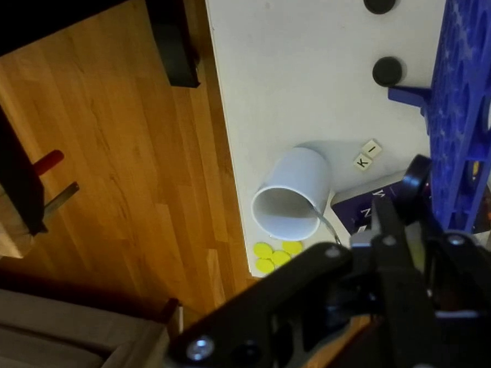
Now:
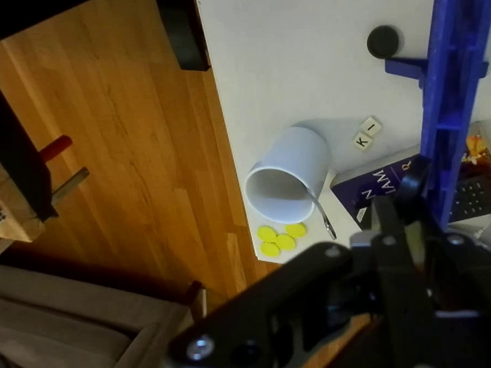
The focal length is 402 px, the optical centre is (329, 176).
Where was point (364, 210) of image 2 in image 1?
[364, 226]
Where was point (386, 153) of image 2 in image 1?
[385, 173]
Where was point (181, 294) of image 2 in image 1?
[157, 312]
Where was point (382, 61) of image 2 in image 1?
[385, 88]
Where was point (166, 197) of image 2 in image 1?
[146, 212]
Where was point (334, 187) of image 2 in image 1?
[334, 205]
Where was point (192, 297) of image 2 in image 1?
[168, 315]
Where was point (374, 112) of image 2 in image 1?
[375, 135]
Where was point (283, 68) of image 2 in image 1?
[290, 92]
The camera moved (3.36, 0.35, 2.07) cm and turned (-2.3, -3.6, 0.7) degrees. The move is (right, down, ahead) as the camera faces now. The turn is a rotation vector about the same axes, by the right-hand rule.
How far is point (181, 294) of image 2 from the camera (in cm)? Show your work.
In image 1: (157, 312)
Lens distortion: small
Without the rotation = (157, 312) rotated by (2.3, 3.6, -0.7) degrees = (190, 293)
Parallax in x = 190 - 181 = 9 px, too small to triangulate
Depth ~ 202.5 cm
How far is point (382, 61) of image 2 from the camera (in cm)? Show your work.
In image 1: (385, 88)
Lens distortion: small
Without the rotation = (385, 88) rotated by (2.3, 3.6, -0.7) degrees = (410, 69)
Parallax in x = 410 - 382 = 28 px
Pixels from centre = 410 - 329 = 81 px
Depth = (focal length * move right - pixels from centre * move ahead) / parallax = (402 * 3.36 - 81 * 2.07) / 28 = (1350.72 - 167.67) / 28 = 1183.05 / 28 = 42.3 cm
